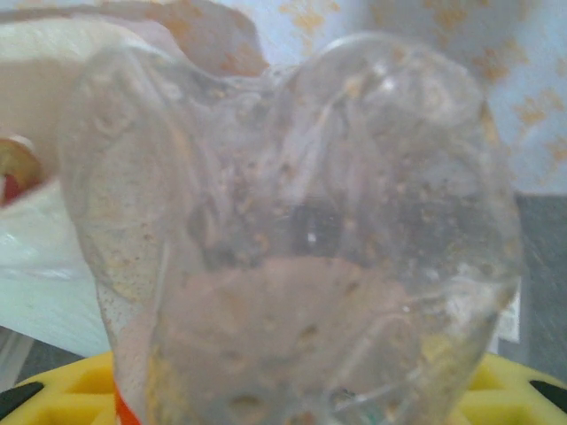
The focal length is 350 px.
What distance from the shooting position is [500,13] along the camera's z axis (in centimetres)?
34.5

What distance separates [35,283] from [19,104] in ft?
0.763

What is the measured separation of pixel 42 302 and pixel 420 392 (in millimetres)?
281

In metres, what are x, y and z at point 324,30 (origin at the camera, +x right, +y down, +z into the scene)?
(0.048, -0.194, 0.367)

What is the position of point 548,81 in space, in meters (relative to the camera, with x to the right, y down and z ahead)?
(0.311, -0.153, 0.398)

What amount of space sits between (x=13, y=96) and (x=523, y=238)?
656 millimetres

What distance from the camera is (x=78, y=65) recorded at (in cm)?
34.9

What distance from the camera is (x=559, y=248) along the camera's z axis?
1.588 ft

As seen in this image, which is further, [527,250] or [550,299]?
[527,250]

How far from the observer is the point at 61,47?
0.338 meters

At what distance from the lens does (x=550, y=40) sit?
0.363 metres

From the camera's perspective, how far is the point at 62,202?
0.194 meters

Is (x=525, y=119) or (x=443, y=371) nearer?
(x=443, y=371)

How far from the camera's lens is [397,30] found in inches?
14.31

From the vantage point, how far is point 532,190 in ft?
1.768

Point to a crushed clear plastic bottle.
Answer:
(292, 222)

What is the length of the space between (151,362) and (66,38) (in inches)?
14.74

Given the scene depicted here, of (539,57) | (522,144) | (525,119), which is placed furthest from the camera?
(522,144)
